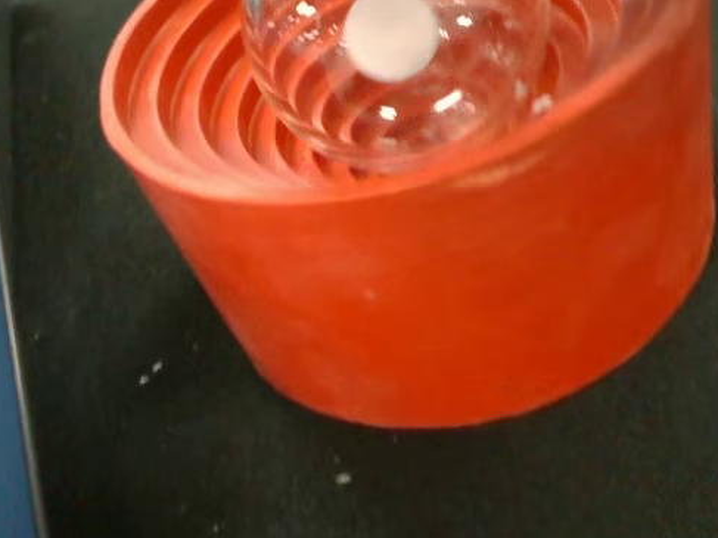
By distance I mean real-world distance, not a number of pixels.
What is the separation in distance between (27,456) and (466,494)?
2.46 inches

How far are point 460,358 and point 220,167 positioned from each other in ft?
0.147

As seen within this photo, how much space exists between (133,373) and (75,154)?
7.9 centimetres

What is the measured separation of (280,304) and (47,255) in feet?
0.305

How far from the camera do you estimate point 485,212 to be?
109 mm

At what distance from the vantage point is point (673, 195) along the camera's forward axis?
0.415ft

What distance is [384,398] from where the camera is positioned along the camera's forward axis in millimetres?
136

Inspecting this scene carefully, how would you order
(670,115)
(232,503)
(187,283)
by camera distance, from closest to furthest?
(670,115) < (232,503) < (187,283)

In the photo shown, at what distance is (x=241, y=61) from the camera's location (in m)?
0.158

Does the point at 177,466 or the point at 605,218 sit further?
the point at 177,466

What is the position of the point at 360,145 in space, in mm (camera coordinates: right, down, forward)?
(0, -18, 131)

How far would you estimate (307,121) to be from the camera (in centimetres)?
13.2

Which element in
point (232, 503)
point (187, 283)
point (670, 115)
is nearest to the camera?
point (670, 115)

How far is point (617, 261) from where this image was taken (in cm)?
12.5

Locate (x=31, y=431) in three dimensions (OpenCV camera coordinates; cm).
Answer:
(-4.8, 2.4, 13.4)

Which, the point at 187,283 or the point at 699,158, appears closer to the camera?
the point at 699,158

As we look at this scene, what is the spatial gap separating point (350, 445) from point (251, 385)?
0.078 ft

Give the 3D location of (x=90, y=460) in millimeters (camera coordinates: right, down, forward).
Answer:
(-46, 33, 156)

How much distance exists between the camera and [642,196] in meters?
0.121

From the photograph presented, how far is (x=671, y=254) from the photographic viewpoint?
0.133 metres

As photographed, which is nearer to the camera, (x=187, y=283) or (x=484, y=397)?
(x=484, y=397)

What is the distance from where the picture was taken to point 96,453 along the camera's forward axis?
0.515 ft
